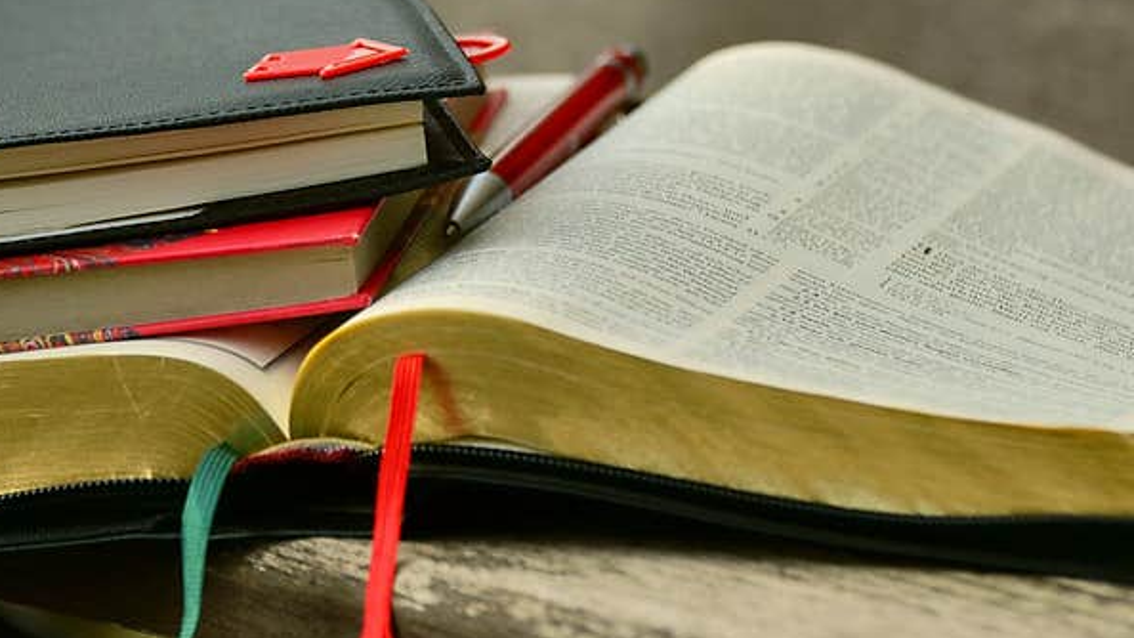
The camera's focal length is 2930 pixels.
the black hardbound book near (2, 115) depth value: 38 centimeters
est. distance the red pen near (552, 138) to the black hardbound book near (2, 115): 10 centimeters
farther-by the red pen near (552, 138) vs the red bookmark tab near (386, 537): 8 centimeters
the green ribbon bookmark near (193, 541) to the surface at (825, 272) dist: 9 centimeters
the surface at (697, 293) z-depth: 37 centimeters
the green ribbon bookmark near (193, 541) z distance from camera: 36 centimeters
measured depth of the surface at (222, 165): 38 centimeters
